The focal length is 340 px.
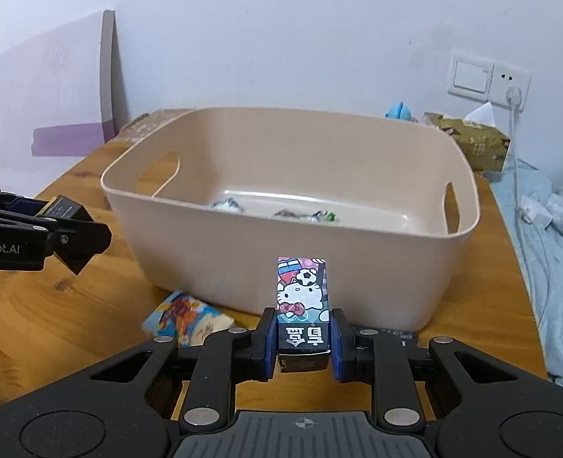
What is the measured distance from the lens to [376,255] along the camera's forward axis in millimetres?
198

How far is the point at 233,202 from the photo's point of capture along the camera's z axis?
38.7 centimetres

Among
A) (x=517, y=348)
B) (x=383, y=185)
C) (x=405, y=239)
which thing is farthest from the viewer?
(x=383, y=185)

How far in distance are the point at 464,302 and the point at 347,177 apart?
0.193 meters

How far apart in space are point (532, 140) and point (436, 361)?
29.35 inches

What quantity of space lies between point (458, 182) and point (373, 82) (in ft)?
1.464

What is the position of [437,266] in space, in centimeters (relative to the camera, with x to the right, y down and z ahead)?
(9.7, 2.3, 19.6)

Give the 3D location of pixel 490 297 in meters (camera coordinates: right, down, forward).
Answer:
(0.208, 0.067, 0.289)

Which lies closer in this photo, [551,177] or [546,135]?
[546,135]

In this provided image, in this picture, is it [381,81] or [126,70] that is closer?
[381,81]

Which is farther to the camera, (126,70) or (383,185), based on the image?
(126,70)

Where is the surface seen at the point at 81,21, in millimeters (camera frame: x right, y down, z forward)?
(-532, -541, 649)

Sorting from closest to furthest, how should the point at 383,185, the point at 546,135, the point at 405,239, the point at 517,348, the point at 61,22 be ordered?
1. the point at 405,239
2. the point at 517,348
3. the point at 383,185
4. the point at 546,135
5. the point at 61,22

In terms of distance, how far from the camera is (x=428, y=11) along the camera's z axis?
50.8cm

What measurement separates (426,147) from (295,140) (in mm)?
148

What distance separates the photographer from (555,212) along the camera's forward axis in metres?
0.464

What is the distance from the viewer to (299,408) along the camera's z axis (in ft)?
0.717

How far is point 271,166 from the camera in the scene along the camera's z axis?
411mm

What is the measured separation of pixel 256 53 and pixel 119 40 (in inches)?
15.29

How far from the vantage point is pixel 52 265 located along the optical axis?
34.8 cm

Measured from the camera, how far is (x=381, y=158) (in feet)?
1.194

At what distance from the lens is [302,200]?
41.7cm

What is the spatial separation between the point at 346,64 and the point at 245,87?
0.757 feet
